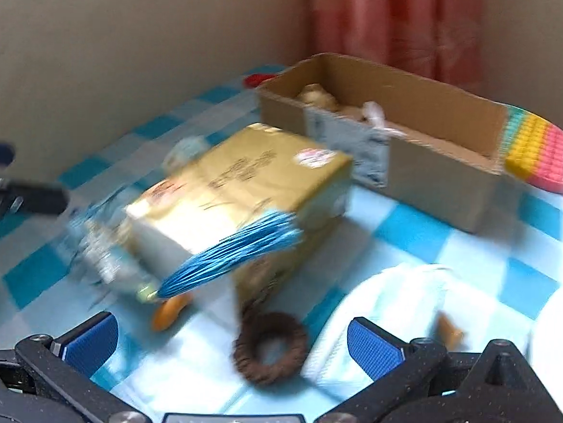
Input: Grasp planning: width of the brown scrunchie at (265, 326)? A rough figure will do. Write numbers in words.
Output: four centimetres
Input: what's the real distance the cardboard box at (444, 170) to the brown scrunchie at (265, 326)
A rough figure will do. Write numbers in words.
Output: eighteen centimetres
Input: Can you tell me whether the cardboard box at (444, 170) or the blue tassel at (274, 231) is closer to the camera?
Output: the blue tassel
